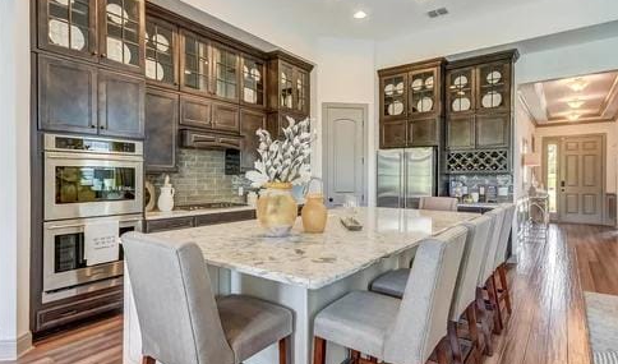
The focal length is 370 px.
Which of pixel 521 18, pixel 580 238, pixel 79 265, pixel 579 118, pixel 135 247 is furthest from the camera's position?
pixel 579 118

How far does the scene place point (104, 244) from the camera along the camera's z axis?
10.1ft

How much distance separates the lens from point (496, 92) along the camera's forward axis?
5166mm

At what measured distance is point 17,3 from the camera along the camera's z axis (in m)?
2.59

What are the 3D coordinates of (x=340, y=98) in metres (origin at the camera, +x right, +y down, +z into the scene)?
(0.50, -1.31, 5.90)

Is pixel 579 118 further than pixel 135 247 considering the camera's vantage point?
Yes

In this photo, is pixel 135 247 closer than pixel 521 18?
Yes

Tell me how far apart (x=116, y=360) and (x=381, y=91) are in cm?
502

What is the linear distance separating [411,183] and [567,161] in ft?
23.5

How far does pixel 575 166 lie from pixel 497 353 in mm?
9614

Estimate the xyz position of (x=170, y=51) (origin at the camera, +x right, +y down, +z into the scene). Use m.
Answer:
(-1.47, -1.38, 3.98)

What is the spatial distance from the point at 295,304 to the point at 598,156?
36.5 feet

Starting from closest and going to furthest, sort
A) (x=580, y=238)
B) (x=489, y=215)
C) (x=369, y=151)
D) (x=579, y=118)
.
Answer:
(x=489, y=215) < (x=369, y=151) < (x=580, y=238) < (x=579, y=118)

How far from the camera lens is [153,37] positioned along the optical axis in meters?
3.83

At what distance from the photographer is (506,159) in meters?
5.11

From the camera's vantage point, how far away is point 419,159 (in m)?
5.52

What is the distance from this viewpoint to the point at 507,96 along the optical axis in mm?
5037

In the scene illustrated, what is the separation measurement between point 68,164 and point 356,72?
4.39 meters

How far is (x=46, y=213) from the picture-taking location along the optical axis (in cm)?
274

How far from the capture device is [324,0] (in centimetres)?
461

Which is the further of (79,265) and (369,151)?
(369,151)

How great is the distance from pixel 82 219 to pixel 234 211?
5.30 feet

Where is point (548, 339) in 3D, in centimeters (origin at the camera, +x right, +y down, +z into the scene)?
(183, 120, 276)
